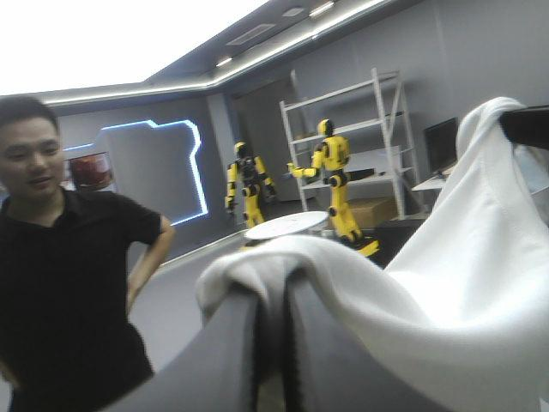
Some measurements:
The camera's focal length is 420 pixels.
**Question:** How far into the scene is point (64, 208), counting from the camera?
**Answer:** 946 mm.

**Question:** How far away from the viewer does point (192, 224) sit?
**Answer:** 4822 mm.

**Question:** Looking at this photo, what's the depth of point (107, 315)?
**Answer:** 1011 mm.

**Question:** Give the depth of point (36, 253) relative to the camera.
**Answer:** 898 mm.

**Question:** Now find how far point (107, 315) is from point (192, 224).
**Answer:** 3847 mm.

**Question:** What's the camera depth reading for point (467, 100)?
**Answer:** 3711 mm.

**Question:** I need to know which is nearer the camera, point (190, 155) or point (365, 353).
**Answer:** Point (365, 353).

